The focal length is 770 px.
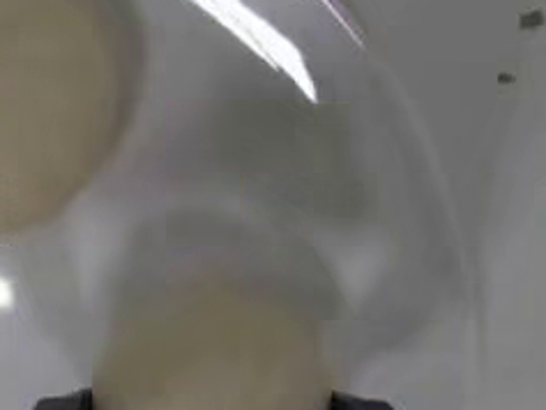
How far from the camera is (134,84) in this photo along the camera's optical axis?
0.231 metres

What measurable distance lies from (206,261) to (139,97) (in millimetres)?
56

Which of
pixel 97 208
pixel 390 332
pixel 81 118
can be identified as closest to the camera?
pixel 81 118

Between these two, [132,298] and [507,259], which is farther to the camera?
[507,259]

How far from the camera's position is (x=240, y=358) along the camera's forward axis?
22.8 cm

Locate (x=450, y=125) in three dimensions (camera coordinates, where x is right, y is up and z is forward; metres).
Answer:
(0.058, 0.026, 0.265)

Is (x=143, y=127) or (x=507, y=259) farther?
(x=507, y=259)

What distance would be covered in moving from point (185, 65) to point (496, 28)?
0.350 ft

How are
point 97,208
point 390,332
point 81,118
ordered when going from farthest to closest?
point 390,332 → point 97,208 → point 81,118

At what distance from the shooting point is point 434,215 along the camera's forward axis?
255mm

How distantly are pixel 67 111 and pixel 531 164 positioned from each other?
0.514 feet

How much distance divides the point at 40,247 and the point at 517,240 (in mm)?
160

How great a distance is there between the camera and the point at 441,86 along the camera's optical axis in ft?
0.864

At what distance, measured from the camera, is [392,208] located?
0.804 ft

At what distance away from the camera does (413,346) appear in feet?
0.852

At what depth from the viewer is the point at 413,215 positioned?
0.818ft

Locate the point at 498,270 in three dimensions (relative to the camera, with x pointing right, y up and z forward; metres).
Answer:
(0.076, -0.023, 0.272)

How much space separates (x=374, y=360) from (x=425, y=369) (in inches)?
0.72

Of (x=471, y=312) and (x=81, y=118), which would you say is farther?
(x=471, y=312)

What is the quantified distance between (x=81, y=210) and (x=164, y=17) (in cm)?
6.4

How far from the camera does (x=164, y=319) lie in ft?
0.761

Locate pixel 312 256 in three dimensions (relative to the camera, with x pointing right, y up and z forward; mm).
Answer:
(12, -17, 249)

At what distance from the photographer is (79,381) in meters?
0.238
